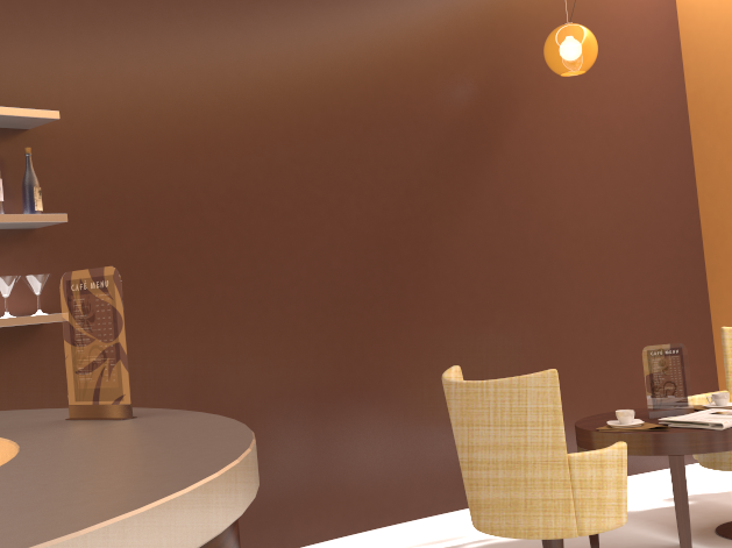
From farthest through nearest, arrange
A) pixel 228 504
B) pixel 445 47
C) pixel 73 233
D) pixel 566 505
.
pixel 445 47
pixel 73 233
pixel 566 505
pixel 228 504

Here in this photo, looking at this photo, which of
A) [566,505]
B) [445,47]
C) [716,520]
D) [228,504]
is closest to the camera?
[228,504]

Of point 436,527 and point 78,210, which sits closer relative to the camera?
point 78,210

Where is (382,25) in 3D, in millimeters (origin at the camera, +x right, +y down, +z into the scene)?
(93, -1429, 5887)

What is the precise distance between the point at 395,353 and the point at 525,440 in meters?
1.76

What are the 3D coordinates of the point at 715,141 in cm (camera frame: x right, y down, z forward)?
(224, -85, 669)

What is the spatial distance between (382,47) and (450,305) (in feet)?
5.04

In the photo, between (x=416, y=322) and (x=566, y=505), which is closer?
(x=566, y=505)

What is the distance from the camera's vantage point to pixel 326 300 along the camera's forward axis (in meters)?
5.56

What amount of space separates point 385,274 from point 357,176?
1.86ft

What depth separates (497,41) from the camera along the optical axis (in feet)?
20.6

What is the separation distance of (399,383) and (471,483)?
1.51 metres

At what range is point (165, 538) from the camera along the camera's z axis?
1.54 metres

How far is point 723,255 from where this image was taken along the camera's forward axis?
22.0 ft

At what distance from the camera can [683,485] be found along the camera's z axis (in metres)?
4.39

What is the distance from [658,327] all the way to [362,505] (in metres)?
2.35

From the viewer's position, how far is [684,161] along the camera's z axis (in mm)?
6844

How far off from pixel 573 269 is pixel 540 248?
0.27 m

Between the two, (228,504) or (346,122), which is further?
(346,122)

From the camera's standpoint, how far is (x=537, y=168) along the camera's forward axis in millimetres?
6355

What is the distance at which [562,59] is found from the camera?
18.8 feet

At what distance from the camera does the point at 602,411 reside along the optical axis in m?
6.46

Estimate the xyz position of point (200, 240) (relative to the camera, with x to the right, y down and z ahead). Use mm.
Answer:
(-826, -169, 5126)
